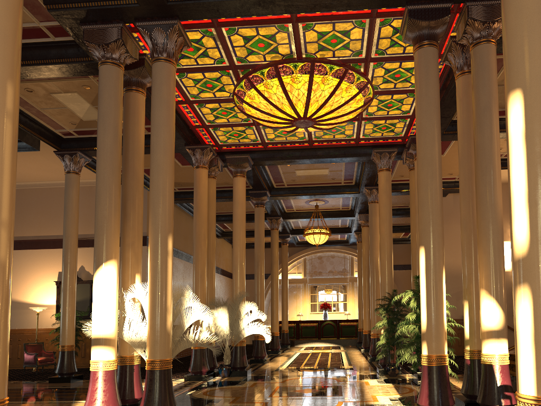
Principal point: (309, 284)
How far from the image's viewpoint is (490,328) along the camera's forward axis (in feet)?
20.7

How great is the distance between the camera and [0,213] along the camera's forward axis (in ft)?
10.9

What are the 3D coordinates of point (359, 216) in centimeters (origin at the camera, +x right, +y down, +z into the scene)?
(221, -292, 1960)

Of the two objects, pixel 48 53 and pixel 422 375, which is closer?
pixel 422 375

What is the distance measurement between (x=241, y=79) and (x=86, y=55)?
8.87 ft

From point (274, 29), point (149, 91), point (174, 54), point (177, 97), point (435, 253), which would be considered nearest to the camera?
point (435, 253)

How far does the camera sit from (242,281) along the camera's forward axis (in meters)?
12.3

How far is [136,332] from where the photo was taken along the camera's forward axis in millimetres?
7118

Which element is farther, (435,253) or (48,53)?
(48,53)

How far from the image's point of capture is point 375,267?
15.5 meters

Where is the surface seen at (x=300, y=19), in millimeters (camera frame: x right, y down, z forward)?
(-158, -4175, 7240)

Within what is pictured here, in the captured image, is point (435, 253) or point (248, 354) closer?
point (435, 253)

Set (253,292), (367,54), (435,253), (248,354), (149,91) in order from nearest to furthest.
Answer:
(435,253) < (367,54) < (149,91) < (248,354) < (253,292)

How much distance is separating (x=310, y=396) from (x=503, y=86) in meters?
7.45

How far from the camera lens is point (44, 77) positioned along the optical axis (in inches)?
327

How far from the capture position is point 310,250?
93.1 feet

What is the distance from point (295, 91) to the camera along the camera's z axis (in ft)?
28.8

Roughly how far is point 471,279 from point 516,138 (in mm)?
4325

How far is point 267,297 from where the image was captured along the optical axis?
1123 inches

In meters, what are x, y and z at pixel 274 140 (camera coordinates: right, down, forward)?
(-0.89, -3.82, 12.15)

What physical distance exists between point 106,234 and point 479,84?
5790mm

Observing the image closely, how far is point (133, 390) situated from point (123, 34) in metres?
5.45

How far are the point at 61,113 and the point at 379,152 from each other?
7672mm
